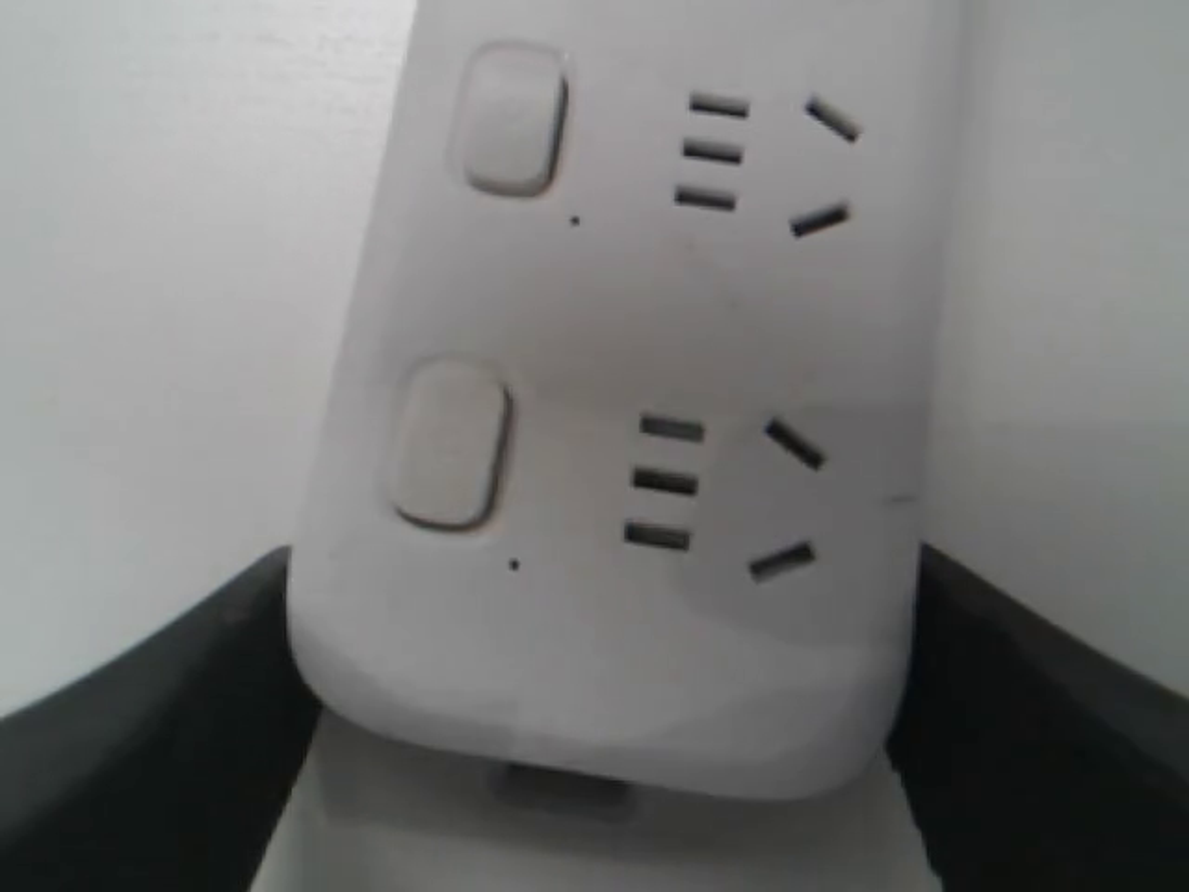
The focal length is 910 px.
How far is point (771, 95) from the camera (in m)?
0.11
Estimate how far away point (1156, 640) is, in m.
0.13
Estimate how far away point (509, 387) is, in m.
0.10
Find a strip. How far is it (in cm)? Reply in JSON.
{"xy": [614, 616], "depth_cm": 9.1}
